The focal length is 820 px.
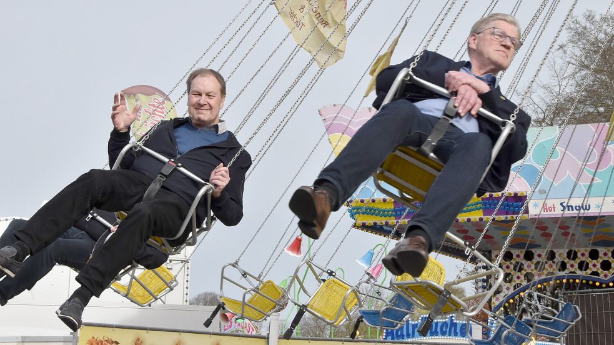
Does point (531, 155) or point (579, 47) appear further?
point (579, 47)

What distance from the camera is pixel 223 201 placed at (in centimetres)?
411

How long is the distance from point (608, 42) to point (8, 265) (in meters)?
15.8

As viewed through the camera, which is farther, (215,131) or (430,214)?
(215,131)

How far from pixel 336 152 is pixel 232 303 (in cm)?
488

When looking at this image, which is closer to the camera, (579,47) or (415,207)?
(415,207)

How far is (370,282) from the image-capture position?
6.74 metres

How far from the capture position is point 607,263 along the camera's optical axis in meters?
12.6

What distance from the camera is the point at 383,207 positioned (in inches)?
489

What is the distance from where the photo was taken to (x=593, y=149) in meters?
10.8

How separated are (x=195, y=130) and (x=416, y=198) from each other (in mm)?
1254

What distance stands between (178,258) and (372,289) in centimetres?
586

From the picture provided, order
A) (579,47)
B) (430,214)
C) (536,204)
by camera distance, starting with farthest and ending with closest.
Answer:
(579,47) → (536,204) → (430,214)

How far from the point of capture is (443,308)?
17.0 feet

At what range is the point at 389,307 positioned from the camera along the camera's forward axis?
656 centimetres

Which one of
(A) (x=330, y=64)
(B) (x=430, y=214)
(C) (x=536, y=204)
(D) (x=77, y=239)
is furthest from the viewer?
(C) (x=536, y=204)

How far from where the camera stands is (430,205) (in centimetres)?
297

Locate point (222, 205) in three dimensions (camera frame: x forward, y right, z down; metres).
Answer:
(4.12, -0.42, 0.17)

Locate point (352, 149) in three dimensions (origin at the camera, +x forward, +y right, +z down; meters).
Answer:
(3.05, 0.17, -0.09)

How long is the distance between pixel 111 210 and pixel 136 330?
2538 millimetres

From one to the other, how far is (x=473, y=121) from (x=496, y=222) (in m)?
8.78

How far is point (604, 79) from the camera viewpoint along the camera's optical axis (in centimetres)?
1756

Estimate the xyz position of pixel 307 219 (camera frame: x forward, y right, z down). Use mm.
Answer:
(2760, 0, 157)
